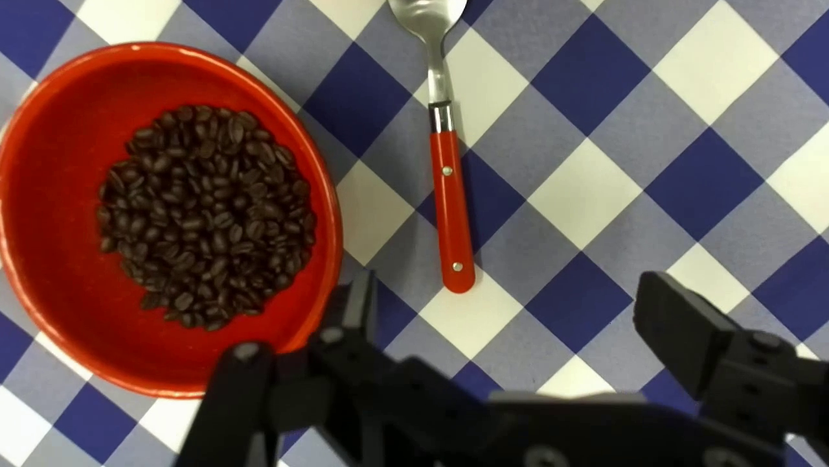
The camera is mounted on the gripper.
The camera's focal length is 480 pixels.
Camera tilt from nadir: 13°
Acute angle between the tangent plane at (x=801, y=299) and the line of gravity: 90°
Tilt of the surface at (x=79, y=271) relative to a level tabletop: 57°
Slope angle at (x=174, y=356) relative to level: 73°
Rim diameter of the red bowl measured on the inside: 0.155 m
